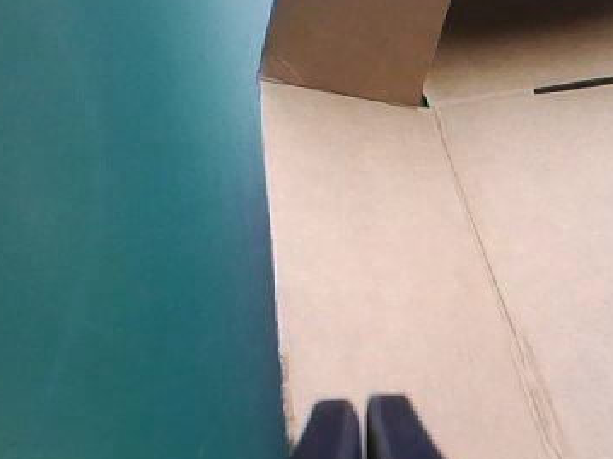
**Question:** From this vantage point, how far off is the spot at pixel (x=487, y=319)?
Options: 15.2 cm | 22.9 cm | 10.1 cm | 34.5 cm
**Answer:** 34.5 cm

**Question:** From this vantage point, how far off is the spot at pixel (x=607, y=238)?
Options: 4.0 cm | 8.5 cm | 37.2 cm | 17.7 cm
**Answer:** 37.2 cm

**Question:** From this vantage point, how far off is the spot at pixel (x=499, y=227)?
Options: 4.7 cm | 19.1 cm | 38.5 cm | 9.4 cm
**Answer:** 38.5 cm

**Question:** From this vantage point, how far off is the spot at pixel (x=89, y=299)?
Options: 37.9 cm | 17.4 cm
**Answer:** 37.9 cm

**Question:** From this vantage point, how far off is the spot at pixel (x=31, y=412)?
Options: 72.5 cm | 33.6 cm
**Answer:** 33.6 cm

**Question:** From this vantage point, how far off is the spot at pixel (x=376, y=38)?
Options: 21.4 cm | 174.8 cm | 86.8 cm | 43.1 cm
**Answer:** 43.1 cm

